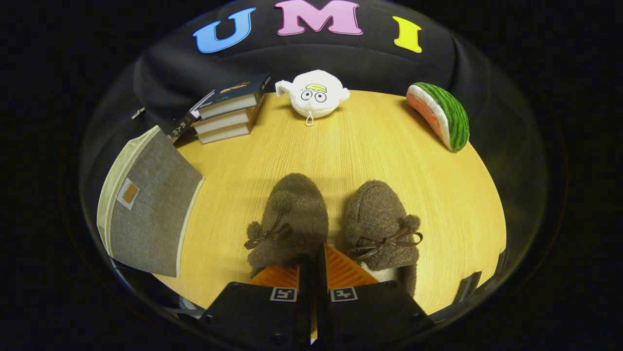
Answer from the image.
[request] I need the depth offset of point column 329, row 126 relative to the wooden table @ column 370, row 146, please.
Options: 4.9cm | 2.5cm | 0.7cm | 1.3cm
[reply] 4.9cm
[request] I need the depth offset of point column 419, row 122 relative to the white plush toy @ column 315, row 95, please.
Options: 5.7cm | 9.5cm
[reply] 5.7cm
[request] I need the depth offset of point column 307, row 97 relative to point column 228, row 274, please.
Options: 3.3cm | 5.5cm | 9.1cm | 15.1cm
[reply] 15.1cm
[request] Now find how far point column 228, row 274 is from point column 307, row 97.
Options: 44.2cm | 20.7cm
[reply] 44.2cm
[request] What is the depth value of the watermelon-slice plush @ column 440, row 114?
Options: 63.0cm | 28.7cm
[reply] 28.7cm
